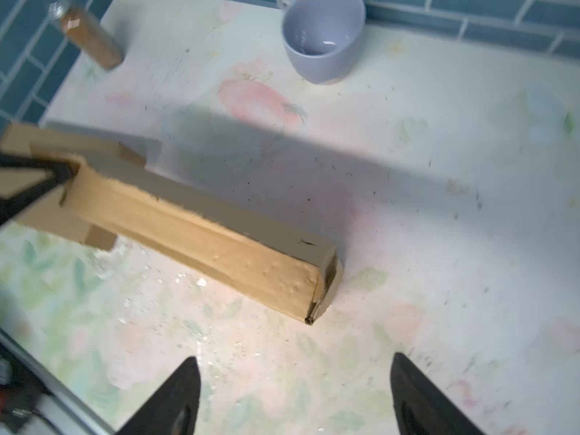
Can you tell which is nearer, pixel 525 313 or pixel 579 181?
pixel 525 313

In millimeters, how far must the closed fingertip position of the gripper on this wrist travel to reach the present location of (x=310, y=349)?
255

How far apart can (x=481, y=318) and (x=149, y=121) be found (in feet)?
2.00

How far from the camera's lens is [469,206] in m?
0.33

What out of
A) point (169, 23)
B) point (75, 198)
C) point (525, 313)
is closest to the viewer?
point (75, 198)

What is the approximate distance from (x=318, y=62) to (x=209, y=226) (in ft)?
0.92

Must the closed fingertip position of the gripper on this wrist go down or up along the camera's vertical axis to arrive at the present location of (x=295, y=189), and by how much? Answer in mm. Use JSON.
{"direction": "up", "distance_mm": 94}

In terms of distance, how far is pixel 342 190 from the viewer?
367 mm

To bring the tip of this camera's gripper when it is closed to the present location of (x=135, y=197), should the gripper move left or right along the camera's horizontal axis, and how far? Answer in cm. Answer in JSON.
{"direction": "left", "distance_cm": 14.0}

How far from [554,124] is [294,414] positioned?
0.50m

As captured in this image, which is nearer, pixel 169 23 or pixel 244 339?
pixel 244 339

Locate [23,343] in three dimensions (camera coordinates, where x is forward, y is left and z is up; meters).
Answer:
(0.412, 0.456, -0.201)

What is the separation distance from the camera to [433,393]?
70 mm

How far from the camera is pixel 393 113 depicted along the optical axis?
38.2 centimetres

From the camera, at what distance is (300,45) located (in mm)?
407

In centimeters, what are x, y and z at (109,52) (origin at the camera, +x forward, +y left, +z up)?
(51.2, 36.5, 31.2)

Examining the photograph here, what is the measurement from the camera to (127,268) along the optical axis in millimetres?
407

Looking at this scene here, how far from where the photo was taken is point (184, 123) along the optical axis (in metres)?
0.46

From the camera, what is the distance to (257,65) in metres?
0.46

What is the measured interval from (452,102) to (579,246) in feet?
0.76

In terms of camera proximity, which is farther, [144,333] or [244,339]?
[144,333]

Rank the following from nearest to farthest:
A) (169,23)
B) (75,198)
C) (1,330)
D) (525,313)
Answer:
(75,198) → (525,313) → (1,330) → (169,23)

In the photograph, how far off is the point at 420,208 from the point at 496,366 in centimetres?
19.4

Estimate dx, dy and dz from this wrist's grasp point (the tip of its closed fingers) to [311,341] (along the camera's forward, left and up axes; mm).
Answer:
(230, -30, -101)

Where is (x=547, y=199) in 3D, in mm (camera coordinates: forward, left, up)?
(312, -328, 21)

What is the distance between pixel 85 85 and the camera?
54.1 centimetres

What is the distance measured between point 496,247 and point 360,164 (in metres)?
0.20
